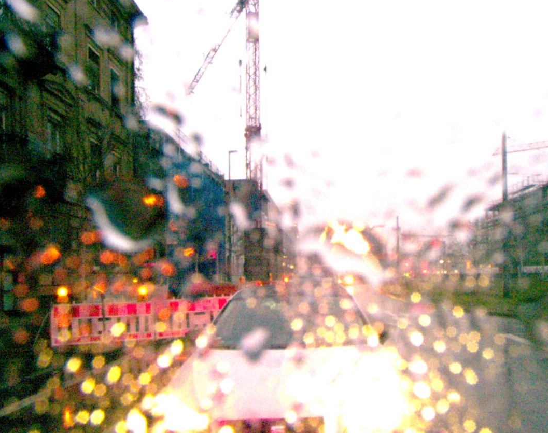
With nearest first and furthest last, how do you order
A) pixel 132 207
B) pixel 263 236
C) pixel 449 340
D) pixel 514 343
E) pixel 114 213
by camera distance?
1. pixel 514 343
2. pixel 449 340
3. pixel 114 213
4. pixel 132 207
5. pixel 263 236

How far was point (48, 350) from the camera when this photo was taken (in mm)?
10369

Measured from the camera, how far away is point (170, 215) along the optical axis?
2526 cm

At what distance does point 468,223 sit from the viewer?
31703 millimetres

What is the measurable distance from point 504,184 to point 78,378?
24766mm

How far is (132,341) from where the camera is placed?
432 inches

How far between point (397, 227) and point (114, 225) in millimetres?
50525

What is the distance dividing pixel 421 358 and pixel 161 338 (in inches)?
237

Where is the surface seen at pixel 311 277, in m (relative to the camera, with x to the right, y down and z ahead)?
(1.66, 2.58, 19.03)

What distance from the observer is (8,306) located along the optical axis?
15957 millimetres

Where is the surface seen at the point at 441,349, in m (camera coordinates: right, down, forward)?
(3.53, 2.77, 9.20)

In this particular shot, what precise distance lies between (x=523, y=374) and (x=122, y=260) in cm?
2027

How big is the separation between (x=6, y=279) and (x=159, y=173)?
14173 mm

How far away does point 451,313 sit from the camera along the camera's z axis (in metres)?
16.2

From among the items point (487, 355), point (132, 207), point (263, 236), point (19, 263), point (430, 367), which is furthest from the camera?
point (263, 236)

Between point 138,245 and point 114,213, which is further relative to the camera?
point 138,245

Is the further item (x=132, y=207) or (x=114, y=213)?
(x=132, y=207)

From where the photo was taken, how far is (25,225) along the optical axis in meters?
16.1

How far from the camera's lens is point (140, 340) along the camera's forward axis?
1102 cm

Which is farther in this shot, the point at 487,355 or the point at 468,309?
the point at 468,309

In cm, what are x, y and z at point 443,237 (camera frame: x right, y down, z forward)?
(1552, 206, 4121)

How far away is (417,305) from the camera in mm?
20328

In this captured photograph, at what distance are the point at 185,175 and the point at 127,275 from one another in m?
7.80
